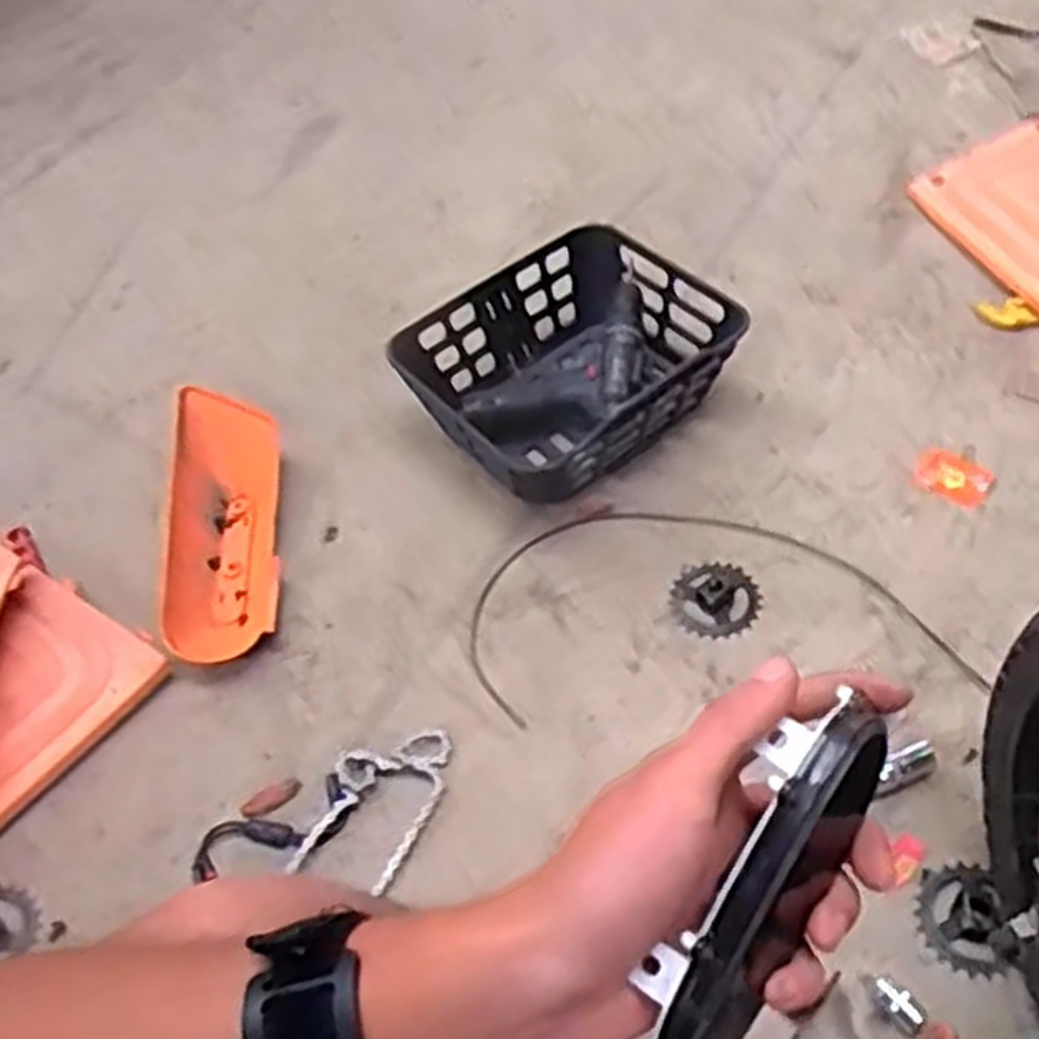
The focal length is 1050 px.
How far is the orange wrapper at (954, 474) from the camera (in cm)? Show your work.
Opposite edges: (916, 460), (989, 494)
Real size ≈ 8.3 cm
Size in pixels = √((989 − 916)² + (494 − 460)²) = 81 px
Distance from the camera = focal length × real size / size in pixels = 1050 × 8.3 / 81 = 107.6 cm
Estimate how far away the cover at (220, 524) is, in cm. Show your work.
Opposite edges: (220, 394), (217, 666)
Real size ≈ 28.3 cm
Size in pixels = √((220 − 217)² + (666 − 394)²) = 272 px
Distance from the camera = focal length × real size / size in pixels = 1050 × 28.3 / 272 = 109.2 cm
